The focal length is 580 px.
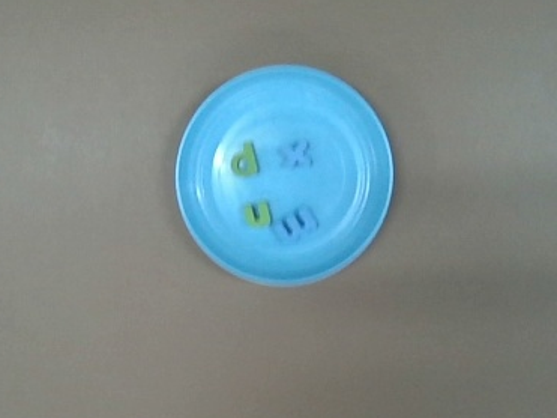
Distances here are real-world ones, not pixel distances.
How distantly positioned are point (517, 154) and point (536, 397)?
243mm

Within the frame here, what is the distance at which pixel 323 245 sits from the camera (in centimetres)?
56.6

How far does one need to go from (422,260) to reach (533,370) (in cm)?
15.8

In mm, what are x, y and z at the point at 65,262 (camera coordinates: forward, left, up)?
(571, 216, -54)

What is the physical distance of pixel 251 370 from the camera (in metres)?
0.584

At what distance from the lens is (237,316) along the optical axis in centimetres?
57.9

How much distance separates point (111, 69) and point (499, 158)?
378 mm

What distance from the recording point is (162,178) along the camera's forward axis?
22.31 inches

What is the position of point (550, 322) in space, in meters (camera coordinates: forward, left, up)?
(0.587, -0.265, -0.112)

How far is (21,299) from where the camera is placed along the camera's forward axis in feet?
1.877

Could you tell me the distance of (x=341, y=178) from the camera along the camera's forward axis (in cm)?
56.5

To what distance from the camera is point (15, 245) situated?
22.36 inches

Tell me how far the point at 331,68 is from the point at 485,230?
0.704ft

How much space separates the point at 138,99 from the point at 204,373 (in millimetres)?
281

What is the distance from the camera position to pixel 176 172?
0.566 metres

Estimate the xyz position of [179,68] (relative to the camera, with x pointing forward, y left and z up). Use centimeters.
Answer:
(55.9, 9.6, 13.3)

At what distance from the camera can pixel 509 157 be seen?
0.574 meters

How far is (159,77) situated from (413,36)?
9.45 inches
